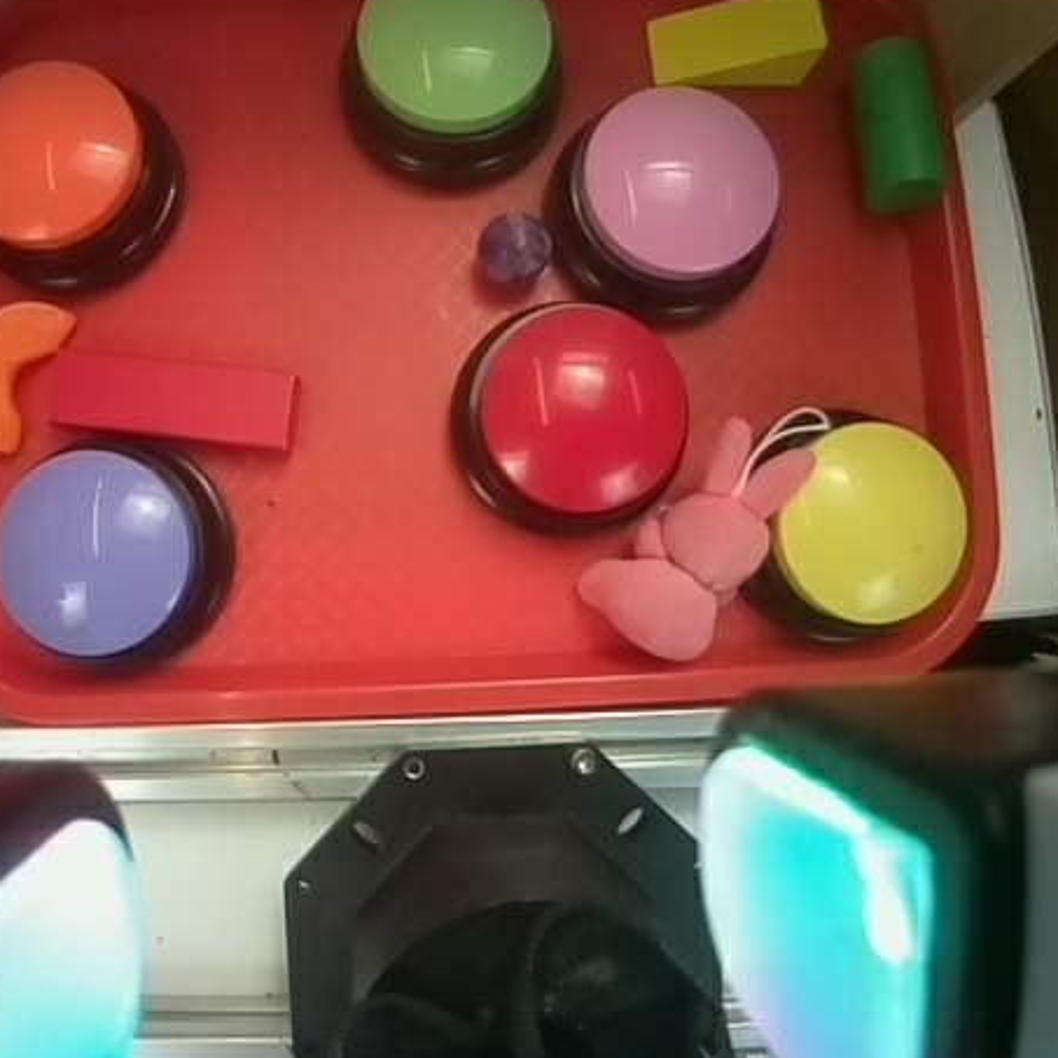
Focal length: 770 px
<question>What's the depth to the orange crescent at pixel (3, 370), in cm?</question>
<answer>28.1 cm</answer>
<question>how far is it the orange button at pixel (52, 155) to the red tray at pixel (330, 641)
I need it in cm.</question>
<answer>20.1 cm</answer>
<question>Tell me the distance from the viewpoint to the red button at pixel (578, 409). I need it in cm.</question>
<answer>26.6 cm</answer>
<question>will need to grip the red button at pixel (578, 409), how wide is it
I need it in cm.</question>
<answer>8.4 cm</answer>
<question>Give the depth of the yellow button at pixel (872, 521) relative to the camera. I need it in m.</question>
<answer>0.266 m</answer>
